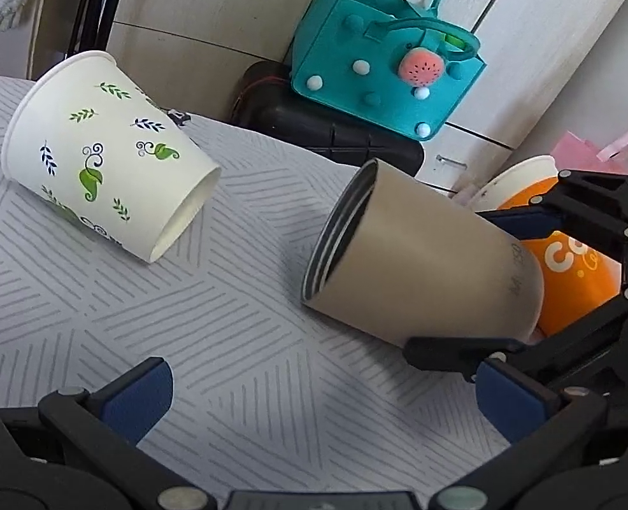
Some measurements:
Q1. Report the depth value at pixel column 581, row 312. In millimetres, please.
A1. 277

Q2. Roughly how far is pixel column 355, row 104 from pixel column 611, row 191 in the actual scene? In millimetres, please.
A2. 616

Q3. Which of pixel column 355, row 104 and pixel column 168, row 172 is the camera farther from?
A3. pixel column 355, row 104

Q4. What's the distance to pixel column 148, row 284 from the camera position? In millimetres, please.
A4. 197

Q5. Tell me whether pixel column 386, row 428 is closer to the camera than pixel column 561, row 297.
A5. yes

